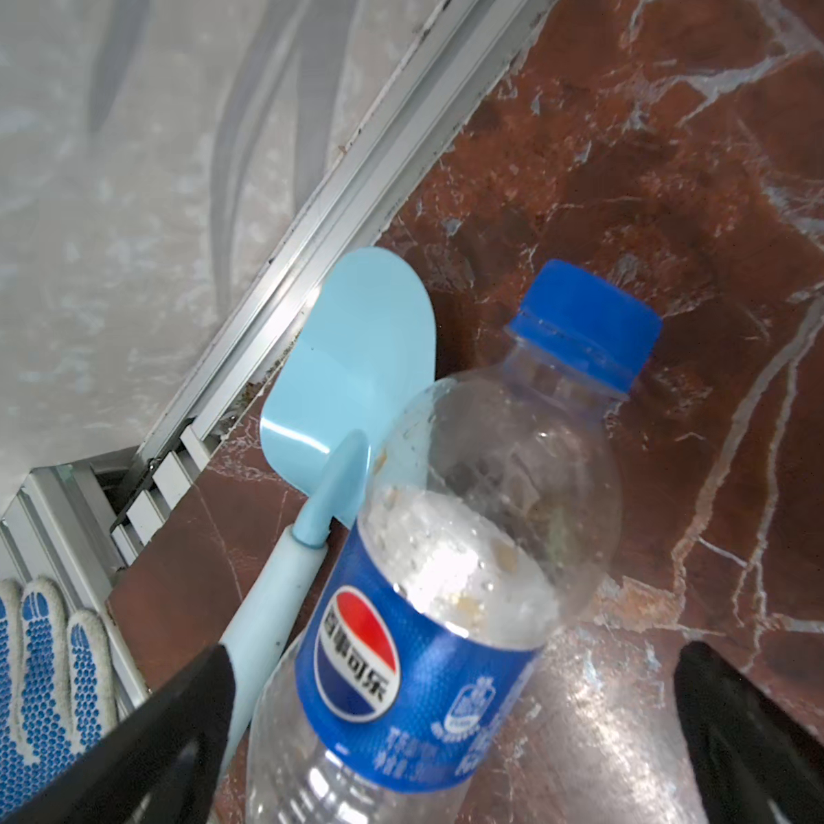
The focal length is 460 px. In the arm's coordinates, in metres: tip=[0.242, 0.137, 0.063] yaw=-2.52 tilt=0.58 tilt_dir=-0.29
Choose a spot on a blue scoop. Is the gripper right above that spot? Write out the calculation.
Blue scoop: at (358, 367)
Where the gripper would land: (453, 672)
Gap right in the picture ≈ -0.050 m
Gap up in the picture ≈ 0.063 m
Picture right, in the arm's axes = (cos(yaw), sin(yaw)) = (cos(-2.52), sin(-2.52)) = (-0.813, -0.582)
Picture up, in the arm's axes = (-sin(yaw), cos(yaw)) = (0.582, -0.813)
Move = gap right × picture right + gap up × picture up = -0.050 × (-0.813, -0.582) + 0.063 × (0.582, -0.813) = (0.077, -0.022) m
Goal = tip + move = (0.242, 0.137) + (0.077, -0.022) = (0.319, 0.115) m
Length of the move = √(0.077² + (-0.022)²) = 0.080 m
Lined up (within 0.02 m)? 0.080 ≥ 0.02, so no
